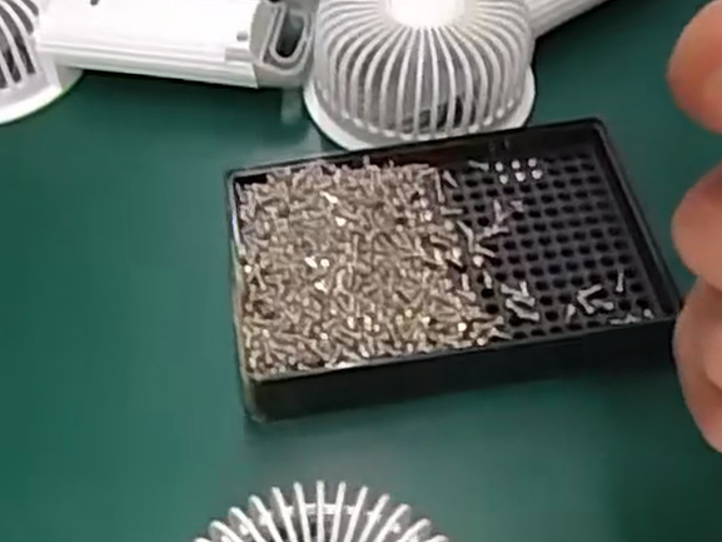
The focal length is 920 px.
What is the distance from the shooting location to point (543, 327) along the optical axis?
0.298m

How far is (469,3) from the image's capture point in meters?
0.352

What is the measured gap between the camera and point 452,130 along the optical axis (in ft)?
1.174

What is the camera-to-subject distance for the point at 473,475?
0.316 m

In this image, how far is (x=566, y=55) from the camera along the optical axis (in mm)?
395

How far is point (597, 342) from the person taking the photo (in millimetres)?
289

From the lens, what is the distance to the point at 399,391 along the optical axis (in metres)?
0.291

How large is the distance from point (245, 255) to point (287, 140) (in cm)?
9.1

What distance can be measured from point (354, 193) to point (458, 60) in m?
0.068

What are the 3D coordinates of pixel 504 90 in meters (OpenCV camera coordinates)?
(0.053, -0.067, 0.356)

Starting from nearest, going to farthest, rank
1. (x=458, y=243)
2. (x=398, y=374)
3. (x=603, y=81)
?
(x=398, y=374)
(x=458, y=243)
(x=603, y=81)

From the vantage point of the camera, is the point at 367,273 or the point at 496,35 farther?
the point at 496,35

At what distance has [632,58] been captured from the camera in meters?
0.406

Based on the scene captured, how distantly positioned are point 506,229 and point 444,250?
0.076 ft

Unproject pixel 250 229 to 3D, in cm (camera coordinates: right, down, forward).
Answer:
(-3.7, -1.4, 31.2)

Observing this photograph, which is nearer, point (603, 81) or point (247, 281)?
point (247, 281)

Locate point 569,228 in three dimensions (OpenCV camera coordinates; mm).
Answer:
(71, -14, 323)

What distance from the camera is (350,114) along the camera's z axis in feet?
1.164

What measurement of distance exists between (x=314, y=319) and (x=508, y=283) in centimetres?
6.7

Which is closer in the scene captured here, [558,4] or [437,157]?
[437,157]

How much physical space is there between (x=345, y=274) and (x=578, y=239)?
0.082 m

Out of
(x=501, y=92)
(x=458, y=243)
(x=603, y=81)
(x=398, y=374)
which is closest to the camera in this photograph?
(x=398, y=374)
